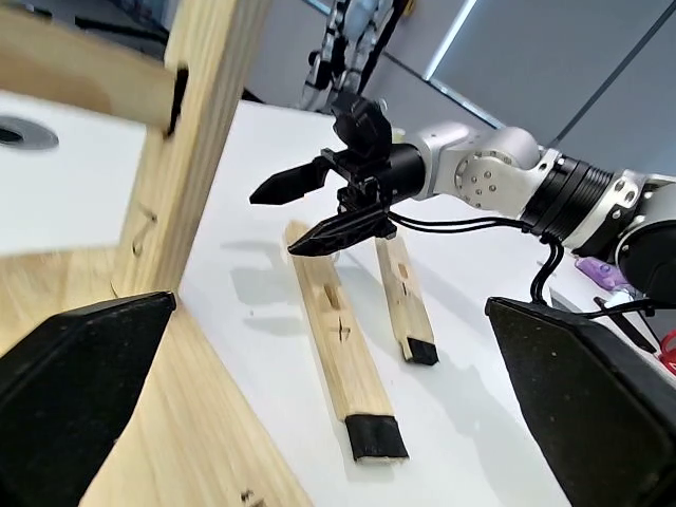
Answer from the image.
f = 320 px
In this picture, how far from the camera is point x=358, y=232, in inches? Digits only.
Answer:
10.6
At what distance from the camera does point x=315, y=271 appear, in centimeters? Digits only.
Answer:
30.9
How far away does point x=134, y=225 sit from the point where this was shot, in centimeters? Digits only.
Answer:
18.3
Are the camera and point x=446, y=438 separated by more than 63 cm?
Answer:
No
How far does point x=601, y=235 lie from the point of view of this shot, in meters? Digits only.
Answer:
0.250
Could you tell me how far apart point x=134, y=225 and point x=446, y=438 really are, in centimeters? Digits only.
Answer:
26.6
